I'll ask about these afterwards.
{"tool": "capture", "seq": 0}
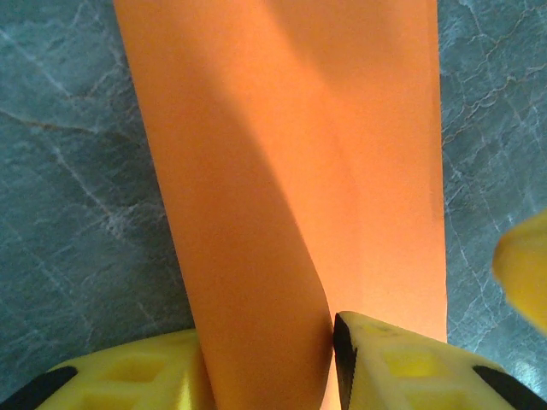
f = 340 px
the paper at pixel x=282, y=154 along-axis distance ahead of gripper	0.9 centimeters.
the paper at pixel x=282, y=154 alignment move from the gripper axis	0.2 centimeters right, 4.8 centimeters up.
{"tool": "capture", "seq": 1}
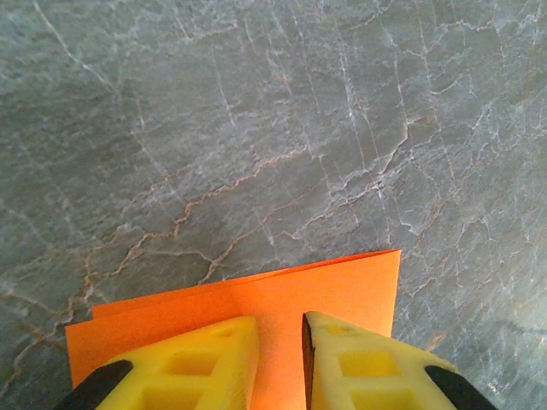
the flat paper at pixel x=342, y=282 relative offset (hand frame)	2.2 centimeters right, 0.3 centimeters up, 1.7 centimeters forward.
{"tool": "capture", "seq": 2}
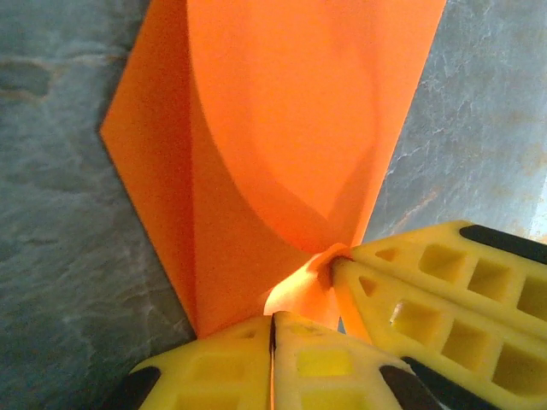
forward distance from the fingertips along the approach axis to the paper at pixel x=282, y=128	1.1 centimeters.
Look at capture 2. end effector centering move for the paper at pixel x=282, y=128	0.2 centimeters right, 5.4 centimeters up.
